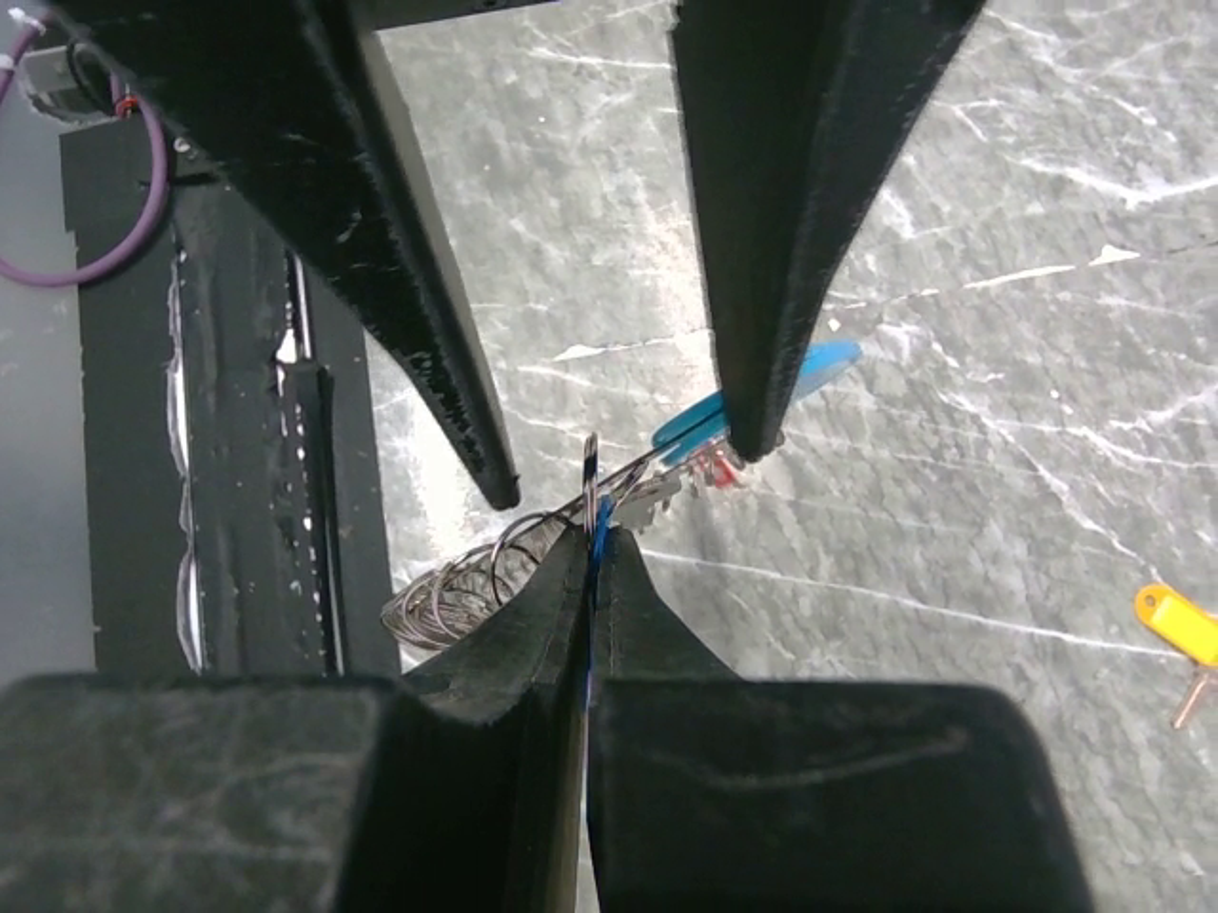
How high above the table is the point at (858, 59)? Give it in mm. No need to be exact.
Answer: 319
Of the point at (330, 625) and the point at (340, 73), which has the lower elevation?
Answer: point at (330, 625)
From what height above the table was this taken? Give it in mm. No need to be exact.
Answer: 386
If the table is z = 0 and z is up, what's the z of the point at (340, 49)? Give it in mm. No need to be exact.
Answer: 331
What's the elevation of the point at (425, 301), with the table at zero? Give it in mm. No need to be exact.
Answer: 301
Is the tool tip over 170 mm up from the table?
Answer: yep
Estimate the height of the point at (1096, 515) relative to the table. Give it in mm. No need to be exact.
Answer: 0
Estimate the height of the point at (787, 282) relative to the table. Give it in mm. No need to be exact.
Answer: 290
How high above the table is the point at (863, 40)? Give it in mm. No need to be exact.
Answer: 321
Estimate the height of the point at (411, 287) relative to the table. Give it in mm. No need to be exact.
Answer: 304
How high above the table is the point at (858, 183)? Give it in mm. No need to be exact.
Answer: 304
